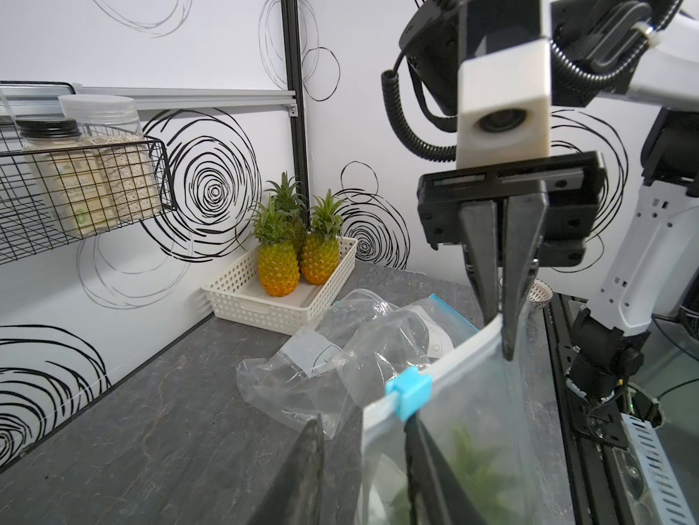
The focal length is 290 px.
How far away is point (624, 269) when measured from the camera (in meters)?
0.388

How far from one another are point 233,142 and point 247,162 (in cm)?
6.1

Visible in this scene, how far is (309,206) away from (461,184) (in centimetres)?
84.6

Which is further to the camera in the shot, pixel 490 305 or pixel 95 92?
pixel 95 92

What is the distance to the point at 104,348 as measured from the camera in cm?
53.8

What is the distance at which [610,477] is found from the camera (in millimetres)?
382

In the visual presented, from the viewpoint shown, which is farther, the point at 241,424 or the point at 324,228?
the point at 324,228

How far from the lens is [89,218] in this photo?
327mm

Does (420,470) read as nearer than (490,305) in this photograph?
Yes

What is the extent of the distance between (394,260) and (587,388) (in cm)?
56.3

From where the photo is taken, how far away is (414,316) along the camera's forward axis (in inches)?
18.12

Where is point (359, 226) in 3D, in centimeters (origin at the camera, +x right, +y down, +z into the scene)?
(3.5, -10.6, 93.8)

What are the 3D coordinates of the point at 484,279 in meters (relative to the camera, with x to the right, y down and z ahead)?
(0.074, 0.009, 0.155)

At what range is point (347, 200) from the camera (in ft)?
3.016

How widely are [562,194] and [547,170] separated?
0.017 meters

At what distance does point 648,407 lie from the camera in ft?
1.525

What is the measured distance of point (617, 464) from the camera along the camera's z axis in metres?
0.393

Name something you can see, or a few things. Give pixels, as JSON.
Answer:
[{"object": "blue slider", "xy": [410, 392]}]
